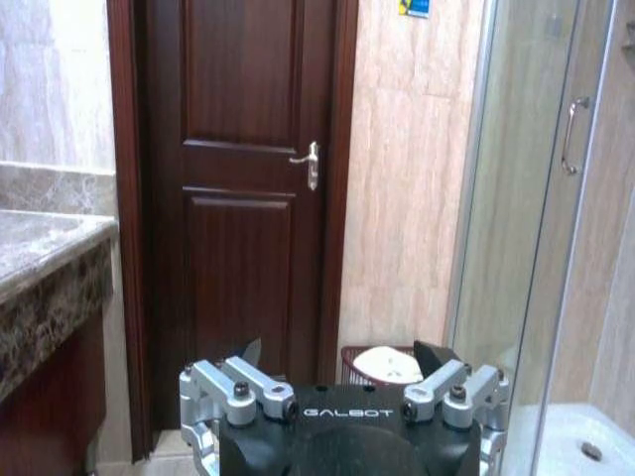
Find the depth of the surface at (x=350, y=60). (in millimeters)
1228
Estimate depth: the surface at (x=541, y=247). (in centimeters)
104.2
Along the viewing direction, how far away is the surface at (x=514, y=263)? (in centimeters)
115.0
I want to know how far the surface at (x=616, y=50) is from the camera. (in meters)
1.422
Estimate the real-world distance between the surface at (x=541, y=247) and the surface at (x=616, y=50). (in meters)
0.950
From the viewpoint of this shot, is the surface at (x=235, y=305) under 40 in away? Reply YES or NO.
NO
